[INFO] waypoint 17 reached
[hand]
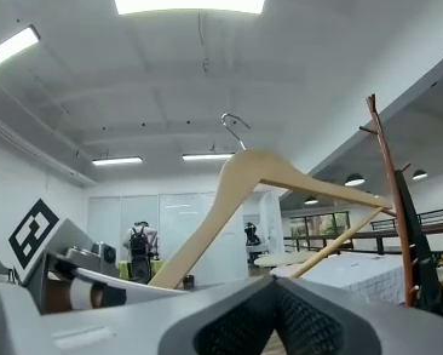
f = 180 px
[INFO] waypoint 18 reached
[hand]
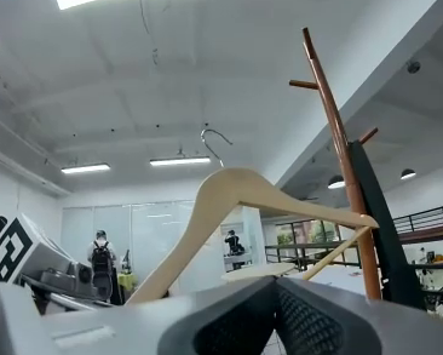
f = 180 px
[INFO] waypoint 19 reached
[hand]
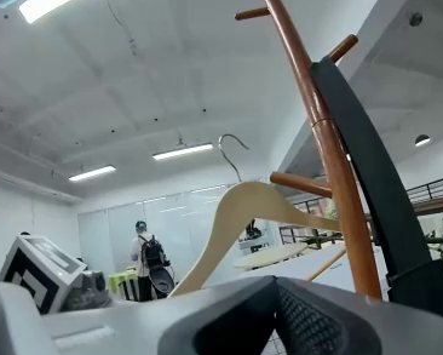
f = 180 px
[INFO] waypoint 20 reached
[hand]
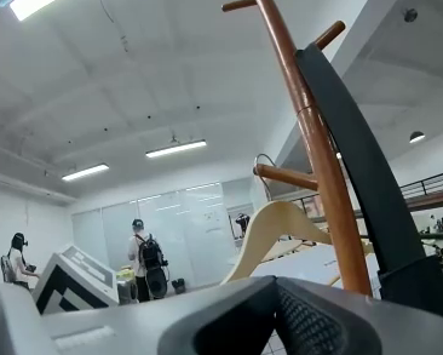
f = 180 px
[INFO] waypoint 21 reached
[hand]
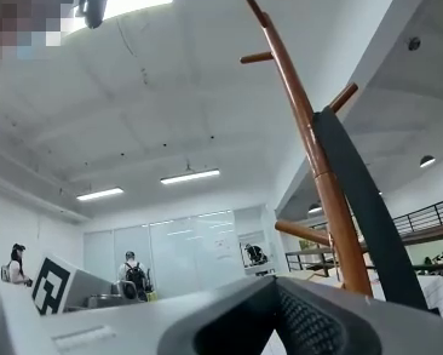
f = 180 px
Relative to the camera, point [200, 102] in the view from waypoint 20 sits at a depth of 12.1 feet.
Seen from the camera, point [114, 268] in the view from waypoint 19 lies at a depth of 14.0 feet.
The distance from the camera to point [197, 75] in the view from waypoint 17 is 9.9 feet.
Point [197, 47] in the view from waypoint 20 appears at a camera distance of 8.3 feet.
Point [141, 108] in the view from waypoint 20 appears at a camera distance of 11.9 feet.
